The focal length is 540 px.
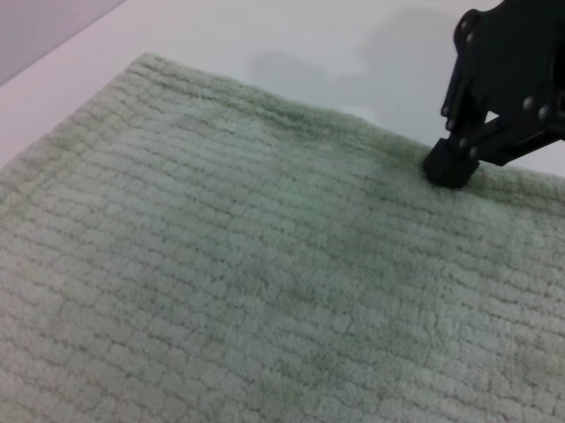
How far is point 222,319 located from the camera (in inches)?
8.76

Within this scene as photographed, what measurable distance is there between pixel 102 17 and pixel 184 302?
0.839ft

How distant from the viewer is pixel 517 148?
24.4 centimetres

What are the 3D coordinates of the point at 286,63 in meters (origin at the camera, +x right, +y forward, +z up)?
(0.007, 0.356, 0.099)

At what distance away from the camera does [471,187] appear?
10.87 inches

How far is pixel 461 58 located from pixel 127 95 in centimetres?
18.3

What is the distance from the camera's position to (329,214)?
262mm

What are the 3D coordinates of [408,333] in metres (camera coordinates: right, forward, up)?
(0.054, 0.222, -0.049)

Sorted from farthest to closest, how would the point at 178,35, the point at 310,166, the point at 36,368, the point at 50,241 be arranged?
the point at 178,35
the point at 310,166
the point at 50,241
the point at 36,368

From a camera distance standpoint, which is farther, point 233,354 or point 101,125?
point 101,125

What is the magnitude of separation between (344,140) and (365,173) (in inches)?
1.00

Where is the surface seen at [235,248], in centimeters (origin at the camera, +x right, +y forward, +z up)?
(-1.9, 24.6, -1.6)

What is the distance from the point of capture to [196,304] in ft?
0.74

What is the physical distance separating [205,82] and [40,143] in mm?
99

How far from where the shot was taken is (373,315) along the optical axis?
0.23 meters

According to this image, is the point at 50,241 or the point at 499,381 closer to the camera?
the point at 499,381

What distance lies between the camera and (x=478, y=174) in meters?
0.28

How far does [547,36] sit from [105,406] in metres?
0.22

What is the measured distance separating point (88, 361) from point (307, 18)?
0.948 feet

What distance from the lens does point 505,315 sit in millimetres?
230

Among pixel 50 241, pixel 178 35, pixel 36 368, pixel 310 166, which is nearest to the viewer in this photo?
pixel 36 368

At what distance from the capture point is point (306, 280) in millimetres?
237

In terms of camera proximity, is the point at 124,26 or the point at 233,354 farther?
the point at 124,26
